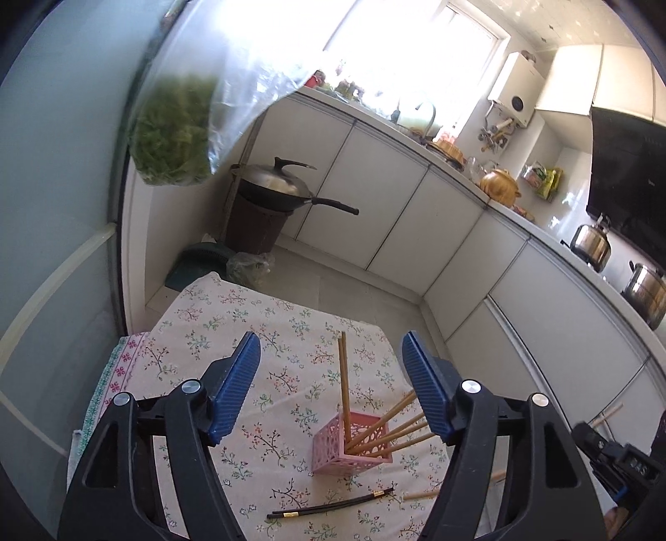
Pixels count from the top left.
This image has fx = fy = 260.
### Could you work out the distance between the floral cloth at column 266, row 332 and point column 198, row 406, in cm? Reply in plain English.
The distance from the floral cloth at column 266, row 332 to point column 198, row 406 is 42.0cm.

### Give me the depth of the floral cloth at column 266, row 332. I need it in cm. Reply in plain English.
The floral cloth at column 266, row 332 has a depth from the camera of 47.2cm.

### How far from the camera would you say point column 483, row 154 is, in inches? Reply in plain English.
From where the picture was taken, point column 483, row 154 is about 58.5in away.

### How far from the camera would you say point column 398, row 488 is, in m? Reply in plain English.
The range from the camera to point column 398, row 488 is 0.304m.

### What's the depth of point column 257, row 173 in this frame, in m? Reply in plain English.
From the lens, point column 257, row 173 is about 0.845m away.

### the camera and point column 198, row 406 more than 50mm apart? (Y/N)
Y

